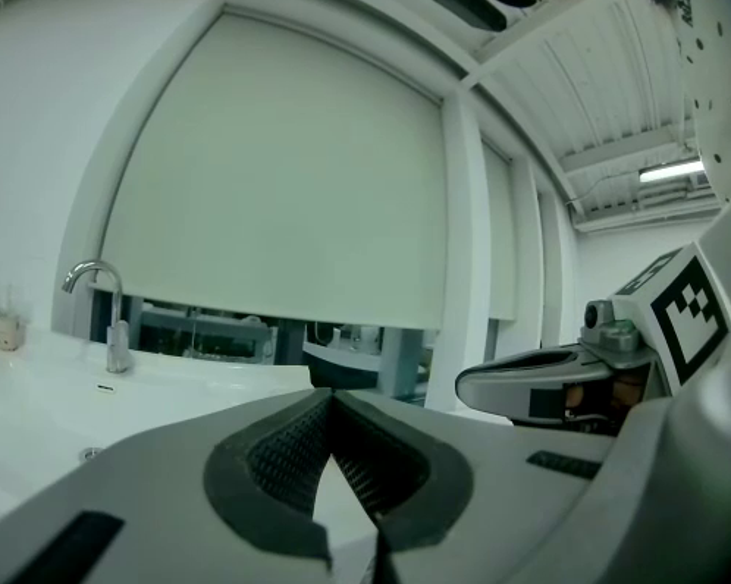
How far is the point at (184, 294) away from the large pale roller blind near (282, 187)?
53.3 cm
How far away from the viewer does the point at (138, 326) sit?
81.3 cm
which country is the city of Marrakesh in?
Morocco
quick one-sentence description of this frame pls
A wide-angle gripper view of a white room with a sink and chrome tap on the left, pale roller blinds over the windows, and a second gripper with a black-and-white marker on the right.
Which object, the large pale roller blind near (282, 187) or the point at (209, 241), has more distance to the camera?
The large pale roller blind near (282, 187)
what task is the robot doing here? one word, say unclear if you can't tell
Unclear
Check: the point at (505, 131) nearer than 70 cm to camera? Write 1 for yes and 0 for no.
0
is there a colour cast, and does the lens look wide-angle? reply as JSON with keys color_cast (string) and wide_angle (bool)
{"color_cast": "greenish", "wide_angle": true}
